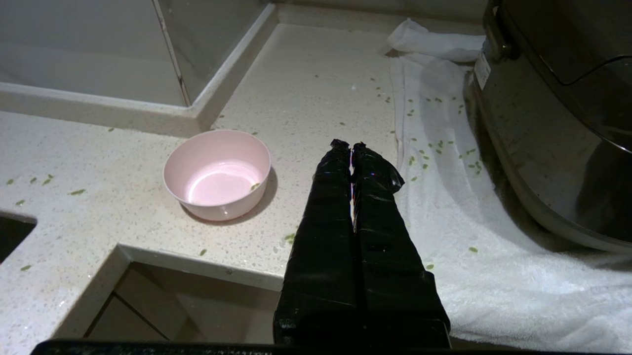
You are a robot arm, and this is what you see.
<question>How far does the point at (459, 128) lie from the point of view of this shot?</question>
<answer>~494 millimeters</answer>
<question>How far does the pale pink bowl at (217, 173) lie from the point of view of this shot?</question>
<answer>~418 millimeters</answer>
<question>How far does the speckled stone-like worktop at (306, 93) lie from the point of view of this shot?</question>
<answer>~549 millimeters</answer>
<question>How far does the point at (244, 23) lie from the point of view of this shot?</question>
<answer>~584 millimeters</answer>
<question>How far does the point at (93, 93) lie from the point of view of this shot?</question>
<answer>~455 millimeters</answer>
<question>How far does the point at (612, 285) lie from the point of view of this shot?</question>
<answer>~334 millimeters</answer>
